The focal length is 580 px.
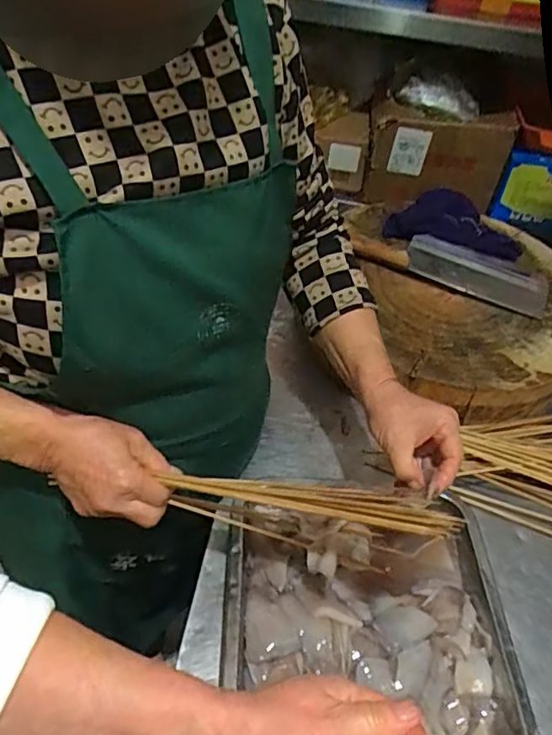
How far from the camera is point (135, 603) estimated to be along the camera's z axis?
0.69 metres

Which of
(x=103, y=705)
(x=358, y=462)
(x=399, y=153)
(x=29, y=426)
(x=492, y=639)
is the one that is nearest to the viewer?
(x=103, y=705)

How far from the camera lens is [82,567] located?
0.62 m

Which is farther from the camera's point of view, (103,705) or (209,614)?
(209,614)

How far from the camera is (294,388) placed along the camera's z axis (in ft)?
2.53

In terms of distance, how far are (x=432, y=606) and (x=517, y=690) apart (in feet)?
0.31

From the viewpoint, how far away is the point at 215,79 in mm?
460

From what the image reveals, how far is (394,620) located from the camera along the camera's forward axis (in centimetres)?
54.8

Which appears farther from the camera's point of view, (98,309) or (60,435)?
(60,435)

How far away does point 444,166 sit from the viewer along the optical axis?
1.32 meters

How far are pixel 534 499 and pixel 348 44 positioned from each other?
104.0 cm

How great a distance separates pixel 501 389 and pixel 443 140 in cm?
79.9

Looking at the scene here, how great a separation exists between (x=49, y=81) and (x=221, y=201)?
0.15 meters

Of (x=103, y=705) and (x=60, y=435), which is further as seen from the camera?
(x=60, y=435)

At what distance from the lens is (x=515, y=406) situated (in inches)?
27.96

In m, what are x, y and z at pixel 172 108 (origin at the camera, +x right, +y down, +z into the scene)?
(-0.077, -0.193, 0.434)

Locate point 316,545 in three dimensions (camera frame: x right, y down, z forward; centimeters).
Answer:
(3.8, 16.4, 53.6)

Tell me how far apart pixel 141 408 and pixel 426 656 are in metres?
0.34

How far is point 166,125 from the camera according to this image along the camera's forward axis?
0.43m

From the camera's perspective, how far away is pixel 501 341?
74.7 centimetres

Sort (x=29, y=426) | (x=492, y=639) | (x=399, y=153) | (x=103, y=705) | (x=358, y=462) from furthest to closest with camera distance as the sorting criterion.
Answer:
(x=399, y=153)
(x=358, y=462)
(x=492, y=639)
(x=29, y=426)
(x=103, y=705)

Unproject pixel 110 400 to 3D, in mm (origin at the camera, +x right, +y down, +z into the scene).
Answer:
(-141, 28, 497)

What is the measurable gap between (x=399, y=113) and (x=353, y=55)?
0.16 metres
